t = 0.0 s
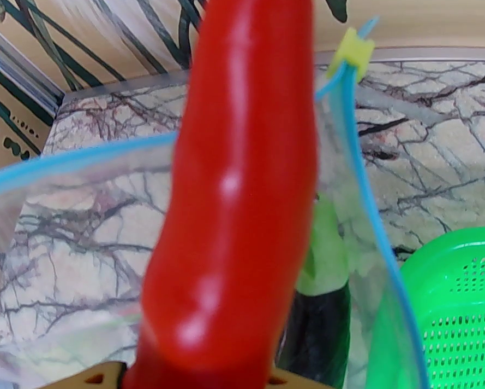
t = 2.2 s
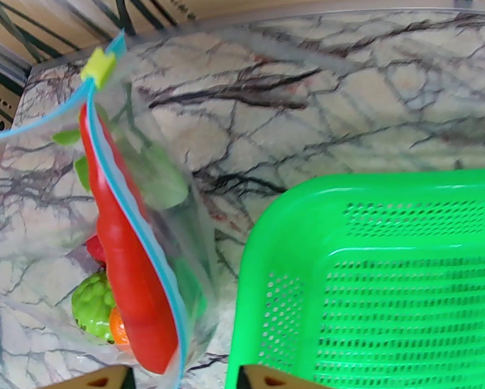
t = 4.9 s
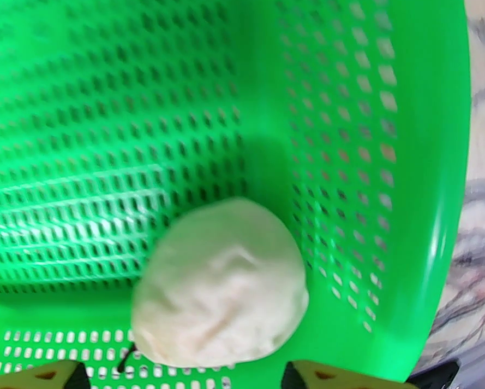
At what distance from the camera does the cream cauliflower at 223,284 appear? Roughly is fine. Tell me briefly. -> Maybe 0.13 m.
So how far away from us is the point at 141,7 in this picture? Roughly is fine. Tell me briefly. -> That's 0.14 m.
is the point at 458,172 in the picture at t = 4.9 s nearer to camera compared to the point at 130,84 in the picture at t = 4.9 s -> Yes
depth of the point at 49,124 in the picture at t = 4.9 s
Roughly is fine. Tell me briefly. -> Maybe 0.15 m.
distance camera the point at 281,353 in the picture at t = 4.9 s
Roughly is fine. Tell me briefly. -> Estimated at 0.16 m.
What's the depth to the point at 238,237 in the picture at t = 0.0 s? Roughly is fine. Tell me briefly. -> It's about 0.06 m away.
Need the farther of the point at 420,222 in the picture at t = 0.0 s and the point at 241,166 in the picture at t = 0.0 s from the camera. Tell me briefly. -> the point at 420,222 in the picture at t = 0.0 s
